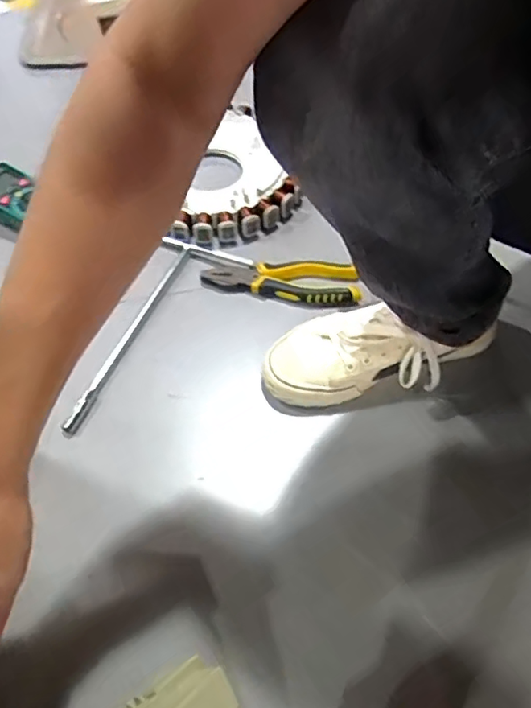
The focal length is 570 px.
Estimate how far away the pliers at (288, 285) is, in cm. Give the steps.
Edge pixels: (201, 280), (358, 280)
True size across the line of sight ≈ 18.7 cm
Size in the image = 358 - 201 = 157 px
Depth = focal length · true size / size in the image = 570 · 18.7 / 157 = 67.9 cm
